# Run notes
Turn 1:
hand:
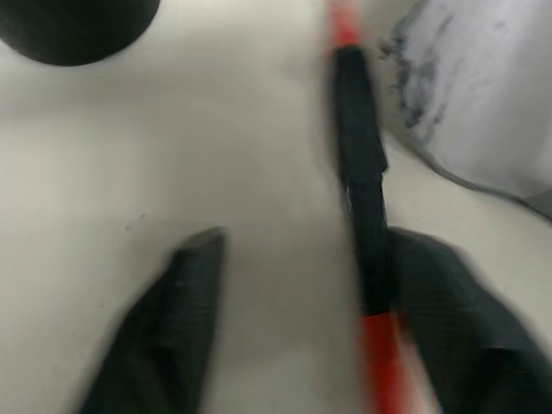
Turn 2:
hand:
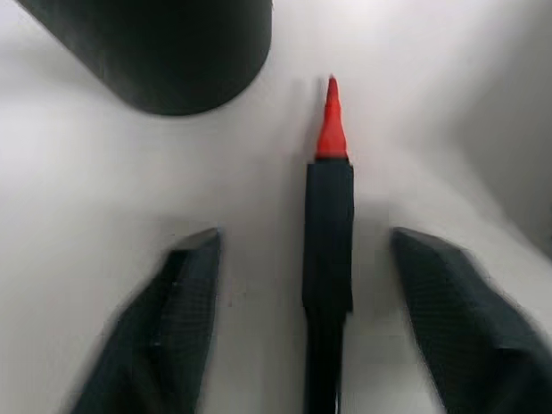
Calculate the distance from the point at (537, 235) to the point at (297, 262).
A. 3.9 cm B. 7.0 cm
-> B
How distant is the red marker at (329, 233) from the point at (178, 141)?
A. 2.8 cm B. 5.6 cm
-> B
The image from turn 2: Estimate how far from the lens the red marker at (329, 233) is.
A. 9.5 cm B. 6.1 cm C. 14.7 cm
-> A
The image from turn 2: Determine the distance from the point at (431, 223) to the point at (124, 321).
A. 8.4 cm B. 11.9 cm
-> A
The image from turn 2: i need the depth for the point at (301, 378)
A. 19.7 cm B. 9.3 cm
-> B
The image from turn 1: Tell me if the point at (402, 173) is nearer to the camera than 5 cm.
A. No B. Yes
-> A
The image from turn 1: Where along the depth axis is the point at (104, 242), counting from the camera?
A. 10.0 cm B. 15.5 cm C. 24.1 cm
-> A
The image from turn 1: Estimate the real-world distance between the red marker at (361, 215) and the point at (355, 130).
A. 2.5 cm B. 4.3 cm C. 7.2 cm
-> A
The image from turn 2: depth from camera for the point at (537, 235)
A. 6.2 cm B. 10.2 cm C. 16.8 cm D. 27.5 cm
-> B
